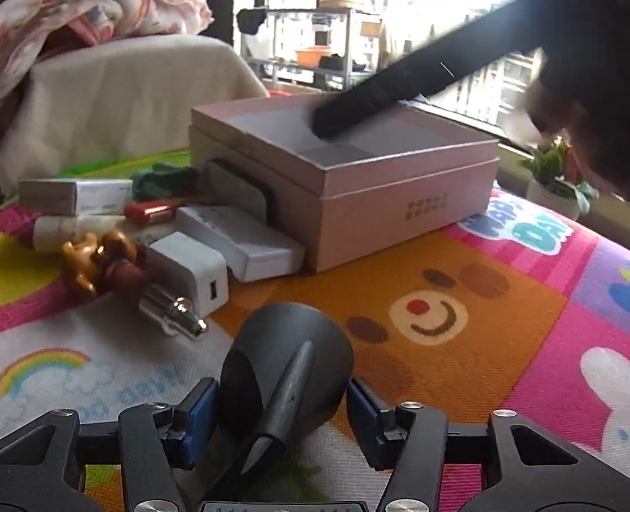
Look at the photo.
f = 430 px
Estimate the camera's range to the spot at pixel [414, 1]. Answer in centimetres.
Roughly 219.2cm.
Estimate the camera's range to the spot at pixel [128, 70]. Answer in centimetres.
Roughly 40.4cm.
Estimate the camera's range to the spot at pixel [91, 76]. Answer in centimetres.
Roughly 37.7cm.
Estimate the camera's range to the spot at pixel [317, 277]. Answer in centimetres.
Roughly 26.1cm.
Estimate the camera's range to the spot at pixel [106, 68]. Answer in centimetres.
Roughly 38.6cm.
Estimate the camera's range to the spot at pixel [341, 385]. Answer in centimetres.
Roughly 13.8cm.
Guess how far the spot at pixel [308, 343] is from the lens. Answer in centimetres.
Roughly 13.5cm.
